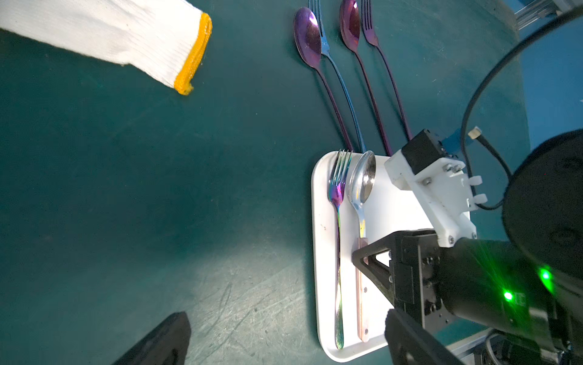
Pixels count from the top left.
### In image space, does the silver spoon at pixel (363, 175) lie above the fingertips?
Yes.

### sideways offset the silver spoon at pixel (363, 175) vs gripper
3.4in right or so.

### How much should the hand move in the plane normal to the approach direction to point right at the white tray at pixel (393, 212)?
Move the gripper 5.7in right and 2.5in down.

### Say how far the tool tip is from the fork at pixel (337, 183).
6.4in.

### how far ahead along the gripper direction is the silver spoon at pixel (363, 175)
Looks like 6.2in.

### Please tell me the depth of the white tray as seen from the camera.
Looks like 11.1in.

